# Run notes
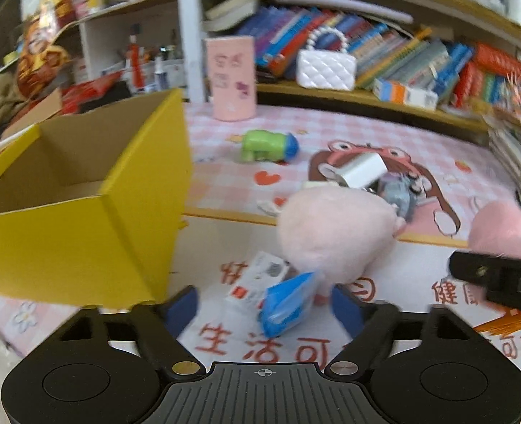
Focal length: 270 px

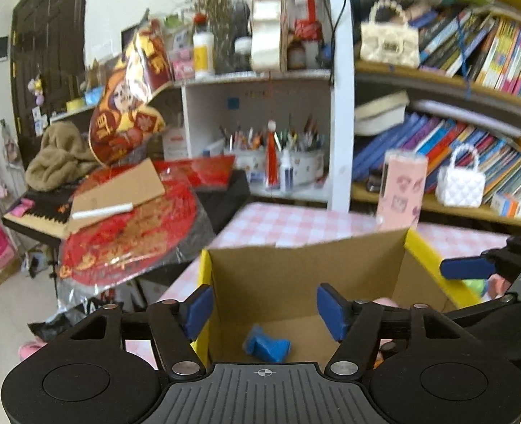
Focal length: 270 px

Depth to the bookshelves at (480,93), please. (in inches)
15.8
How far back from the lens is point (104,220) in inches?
20.5
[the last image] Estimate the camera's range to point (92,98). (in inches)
32.0
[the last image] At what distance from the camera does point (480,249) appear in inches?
16.1
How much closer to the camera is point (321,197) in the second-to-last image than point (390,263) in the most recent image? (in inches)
3.9
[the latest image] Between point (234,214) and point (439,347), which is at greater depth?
point (234,214)
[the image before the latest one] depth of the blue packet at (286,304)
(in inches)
6.5
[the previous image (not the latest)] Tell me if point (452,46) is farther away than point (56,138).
yes
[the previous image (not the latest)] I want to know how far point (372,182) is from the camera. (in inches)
11.2
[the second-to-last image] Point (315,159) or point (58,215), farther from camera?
point (315,159)
